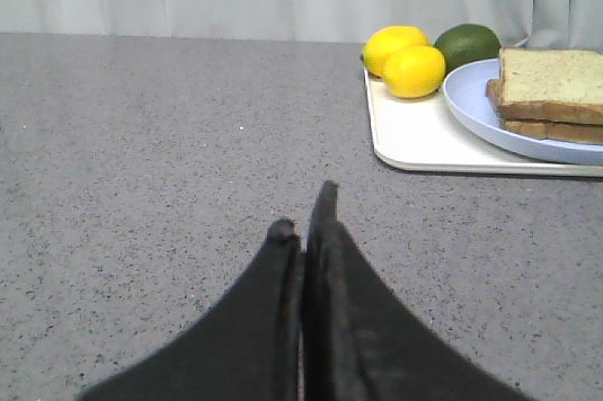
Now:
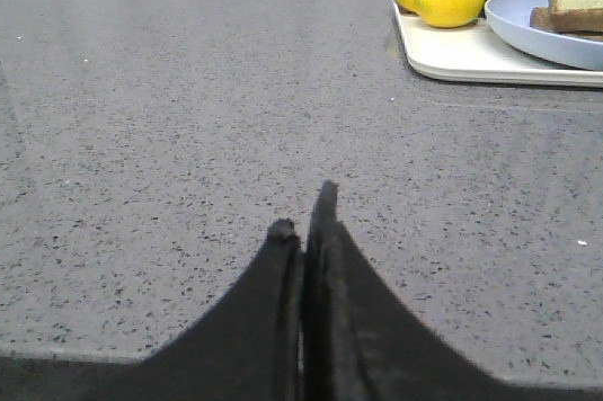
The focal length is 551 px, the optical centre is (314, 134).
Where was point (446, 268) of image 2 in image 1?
hidden
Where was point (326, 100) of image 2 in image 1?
[301, 199]
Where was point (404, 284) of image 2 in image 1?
out of view
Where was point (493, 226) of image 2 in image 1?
hidden
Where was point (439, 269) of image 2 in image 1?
hidden
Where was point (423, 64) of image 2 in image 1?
[386, 156]
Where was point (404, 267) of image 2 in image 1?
hidden
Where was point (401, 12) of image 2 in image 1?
[371, 79]
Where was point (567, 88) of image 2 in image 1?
[510, 175]
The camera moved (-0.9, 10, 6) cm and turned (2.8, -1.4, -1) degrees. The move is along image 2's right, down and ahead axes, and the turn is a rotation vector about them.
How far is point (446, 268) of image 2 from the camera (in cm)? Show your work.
In image 1: hidden, so can't triangulate
Depth by eye ~ 23.4 cm
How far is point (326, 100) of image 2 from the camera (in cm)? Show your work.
In image 1: (301, 199)
Lens distortion: small
Corrected for the turn = (301, 199) rotated by (-2.8, 1.4, 1) degrees = (313, 226)
Disparity in y = 226 - 100 = 126 px
Pixels from centre = 226 - 134 = 92 px
Depth = (focal length * move down - pixels from centre * move ahead) / disparity = (551 * 10 - 92 * 6) / 126 = (5510 - 552) / 126 = 4958 / 126 = 39.3 cm
